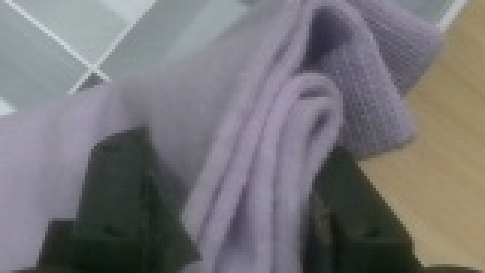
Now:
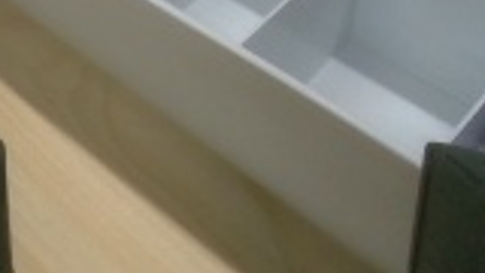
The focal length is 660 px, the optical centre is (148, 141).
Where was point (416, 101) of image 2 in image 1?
[18, 104]
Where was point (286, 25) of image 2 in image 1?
out of view
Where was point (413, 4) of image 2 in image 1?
out of view
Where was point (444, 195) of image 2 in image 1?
on the gripper
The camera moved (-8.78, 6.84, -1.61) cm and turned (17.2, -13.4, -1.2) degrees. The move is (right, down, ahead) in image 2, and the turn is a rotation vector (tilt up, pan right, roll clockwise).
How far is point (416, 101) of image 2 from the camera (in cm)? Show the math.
Same point in image 1: (18, 104)
Lens distortion: small
With the camera's turn undone = (18, 104) rotated by (-17.2, 13.4, 1.2) degrees = (172, 304)
Shift in x = 172 − 416 = -244 px
Pixels from centre = 172 − 148 = 24 px
Depth = (focal length × move right − pixels from centre × move ahead) / shift = (660 × (-8.78) − 24 × (-1.61)) / (-244) = (-5794.8 − (-38.64)) / (-244) = -5756.16 / (-244) = 23.6 cm
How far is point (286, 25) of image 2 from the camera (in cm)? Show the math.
Same point in image 1: out of view, so can't triangulate
Depth ≈ 20.5 cm
